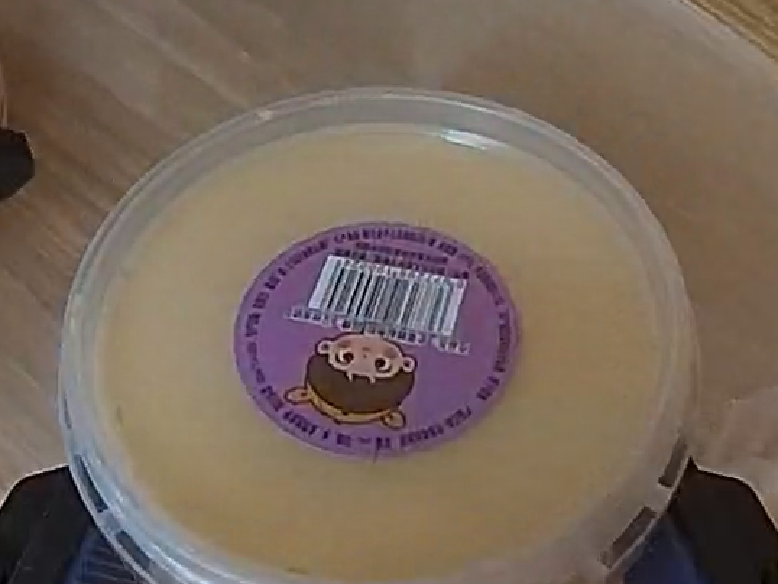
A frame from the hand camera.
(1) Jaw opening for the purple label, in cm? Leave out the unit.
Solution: 2.9
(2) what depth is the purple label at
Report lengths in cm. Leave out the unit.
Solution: 9.0
